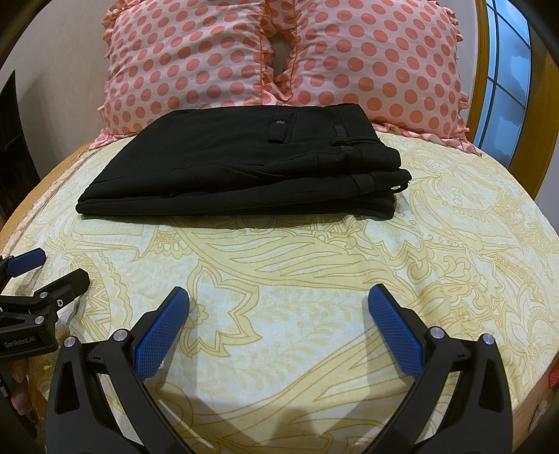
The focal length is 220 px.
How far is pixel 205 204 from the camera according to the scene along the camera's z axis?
146 millimetres

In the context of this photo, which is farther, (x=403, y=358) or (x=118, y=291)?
(x=118, y=291)

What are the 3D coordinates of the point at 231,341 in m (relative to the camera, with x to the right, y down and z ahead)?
(-0.025, 0.057, 0.097)

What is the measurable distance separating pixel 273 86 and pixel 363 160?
1.051 ft

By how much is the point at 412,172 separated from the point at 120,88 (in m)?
0.578

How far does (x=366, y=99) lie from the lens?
0.311m

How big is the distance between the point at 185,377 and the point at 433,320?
5.41 inches

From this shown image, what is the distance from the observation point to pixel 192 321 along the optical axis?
0.104m

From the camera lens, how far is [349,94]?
314mm

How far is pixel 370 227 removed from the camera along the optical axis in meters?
0.151

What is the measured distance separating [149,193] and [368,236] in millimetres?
171

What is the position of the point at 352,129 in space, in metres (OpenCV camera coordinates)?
(0.084, -0.115, 0.222)

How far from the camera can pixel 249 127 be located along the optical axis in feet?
0.771

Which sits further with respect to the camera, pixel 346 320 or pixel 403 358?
pixel 346 320

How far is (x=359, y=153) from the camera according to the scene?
147mm

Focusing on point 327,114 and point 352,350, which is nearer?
point 352,350

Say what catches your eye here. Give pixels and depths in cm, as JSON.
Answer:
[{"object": "polka-dot pillows", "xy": [326, 55], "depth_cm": 28.5}]

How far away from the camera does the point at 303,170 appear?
145 mm
